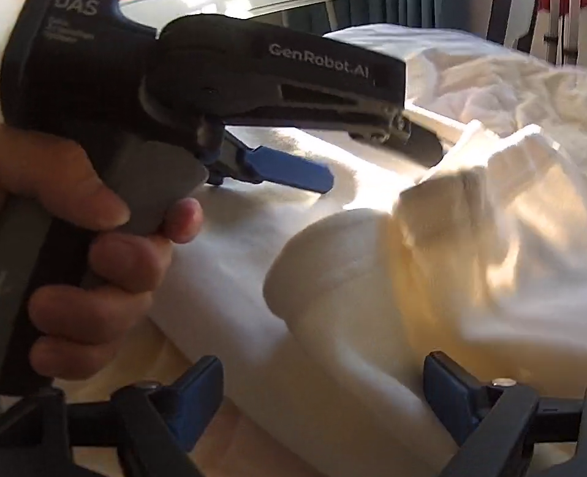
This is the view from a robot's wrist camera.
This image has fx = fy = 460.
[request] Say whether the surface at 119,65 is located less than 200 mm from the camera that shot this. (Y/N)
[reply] Y.
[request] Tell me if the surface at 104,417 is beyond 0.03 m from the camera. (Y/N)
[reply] Y.
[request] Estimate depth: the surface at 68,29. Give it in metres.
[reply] Approx. 0.126 m.
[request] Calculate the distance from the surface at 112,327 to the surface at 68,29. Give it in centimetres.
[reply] Approx. 10.5 cm.
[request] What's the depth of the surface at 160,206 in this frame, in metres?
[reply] Approx. 0.176 m.
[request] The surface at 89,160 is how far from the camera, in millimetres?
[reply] Approx. 147 mm.
